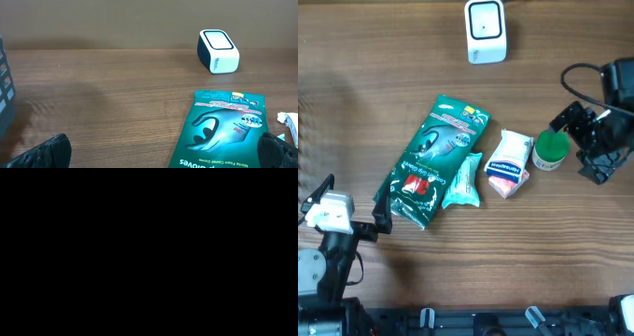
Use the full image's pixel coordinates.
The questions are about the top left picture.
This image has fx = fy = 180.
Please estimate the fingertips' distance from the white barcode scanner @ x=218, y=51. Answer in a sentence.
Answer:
That's about 0.432 m.
